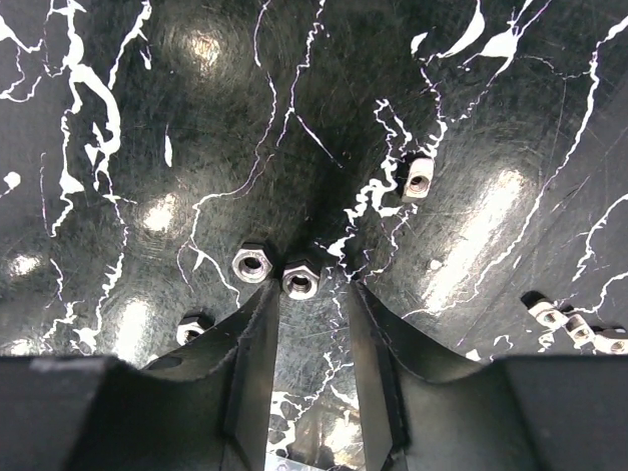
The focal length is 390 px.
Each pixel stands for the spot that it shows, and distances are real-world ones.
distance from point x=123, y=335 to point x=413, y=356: 13.7 centimetres
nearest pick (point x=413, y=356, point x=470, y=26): Point x=413, y=356
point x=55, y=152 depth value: 13.3 centimetres
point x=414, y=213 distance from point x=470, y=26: 5.9 centimetres
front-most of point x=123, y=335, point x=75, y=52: Point x=75, y=52
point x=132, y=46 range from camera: 11.8 centimetres
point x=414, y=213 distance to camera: 13.6 centimetres
